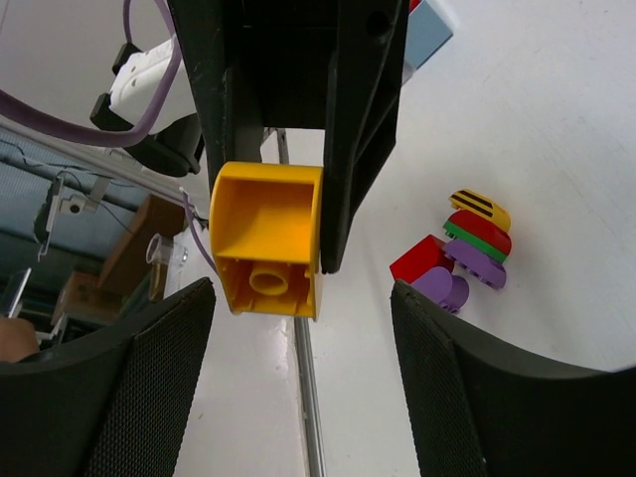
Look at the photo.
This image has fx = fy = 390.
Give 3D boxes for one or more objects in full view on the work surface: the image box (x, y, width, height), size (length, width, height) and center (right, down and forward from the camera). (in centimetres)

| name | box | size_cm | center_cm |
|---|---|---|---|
| purple toy block | [443, 239, 64, 50] | [6.0, 2.3, 3.2] | [15.9, 2.5, 38.7] |
| red toy block | [448, 210, 64, 45] | [6.2, 2.0, 3.2] | [16.9, -0.8, 39.4] |

